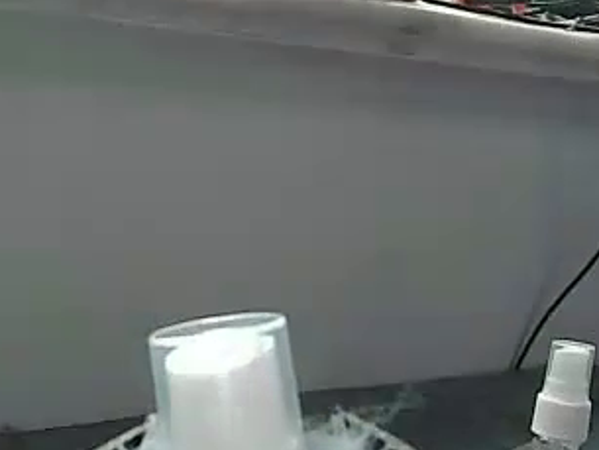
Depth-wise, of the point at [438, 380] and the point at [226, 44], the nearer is the point at [226, 44].
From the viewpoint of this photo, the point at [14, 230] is 468 mm away.
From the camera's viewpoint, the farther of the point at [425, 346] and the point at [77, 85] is the point at [425, 346].
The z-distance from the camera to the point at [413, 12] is 567 mm.
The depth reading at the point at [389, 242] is 635 mm.
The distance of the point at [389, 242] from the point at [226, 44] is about 199 mm.
